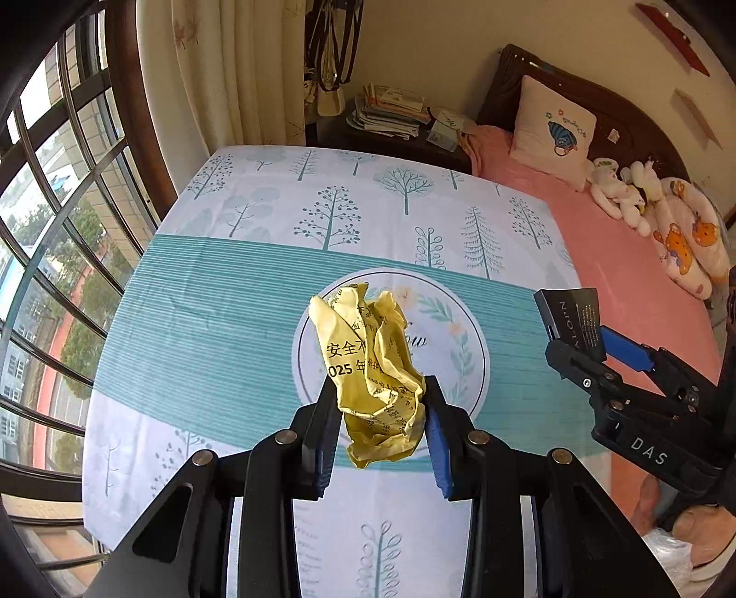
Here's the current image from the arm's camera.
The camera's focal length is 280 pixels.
- 3D dist the spot at pixel x=296, y=401 to the spot at pixel x=480, y=201 (m): 0.43
- nearest pick (the spot at pixel x=452, y=430, the spot at pixel x=296, y=401): spot at pixel x=452, y=430
- farther one between the spot at pixel x=480, y=201 and the spot at pixel x=448, y=479: spot at pixel x=480, y=201
- the spot at pixel x=188, y=109 depth from viewpoint (m): 0.36
- distant one of the spot at pixel x=523, y=194, the spot at pixel x=384, y=132: spot at pixel x=384, y=132
